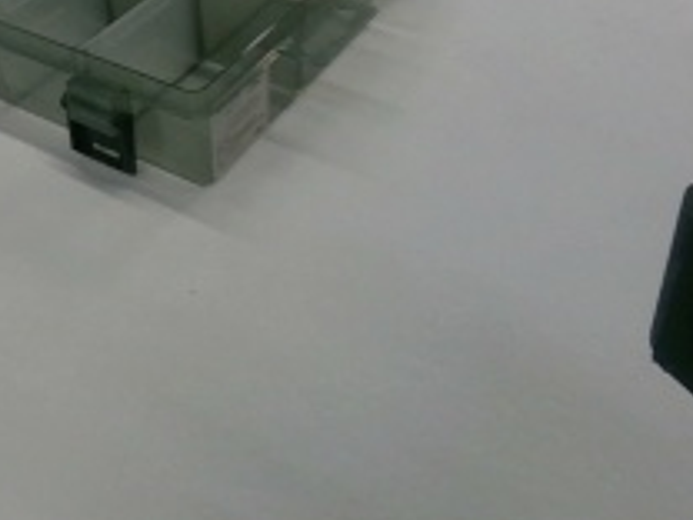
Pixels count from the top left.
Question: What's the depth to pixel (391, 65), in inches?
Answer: 11.8 inches

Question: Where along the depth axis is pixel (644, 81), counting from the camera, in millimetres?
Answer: 298 millimetres

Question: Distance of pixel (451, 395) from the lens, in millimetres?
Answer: 200 millimetres

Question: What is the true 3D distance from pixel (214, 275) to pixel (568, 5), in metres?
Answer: 0.217 metres

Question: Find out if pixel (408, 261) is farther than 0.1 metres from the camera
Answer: Yes

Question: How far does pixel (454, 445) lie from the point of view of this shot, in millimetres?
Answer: 190 millimetres

